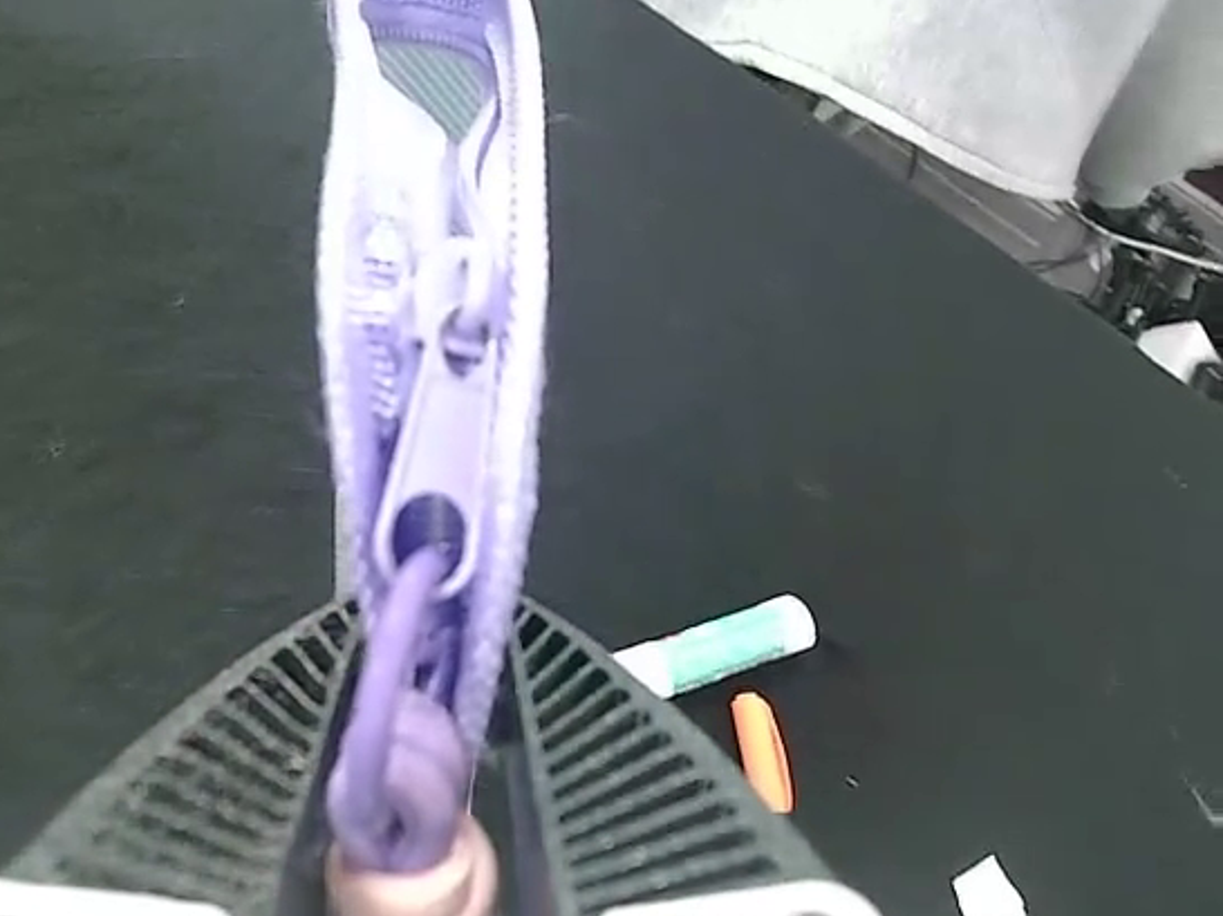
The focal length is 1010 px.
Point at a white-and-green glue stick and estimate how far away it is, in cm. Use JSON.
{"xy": [688, 659], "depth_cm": 35.6}
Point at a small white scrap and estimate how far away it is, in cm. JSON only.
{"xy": [991, 903], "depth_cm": 35.2}
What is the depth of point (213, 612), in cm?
34.9
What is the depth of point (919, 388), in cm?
43.8
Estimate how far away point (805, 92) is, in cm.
57.9
